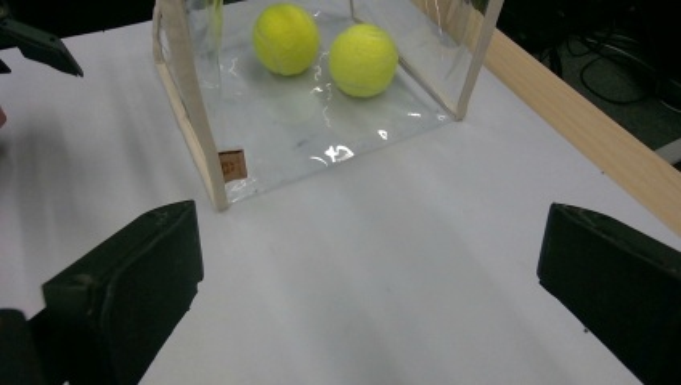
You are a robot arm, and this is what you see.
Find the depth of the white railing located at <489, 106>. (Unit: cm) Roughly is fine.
I'd need a view that shows the white railing, and this one doesn't.
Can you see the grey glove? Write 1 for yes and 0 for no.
0
Point to any balls, then give the depth in cm.
<286, 39>, 33 centimetres
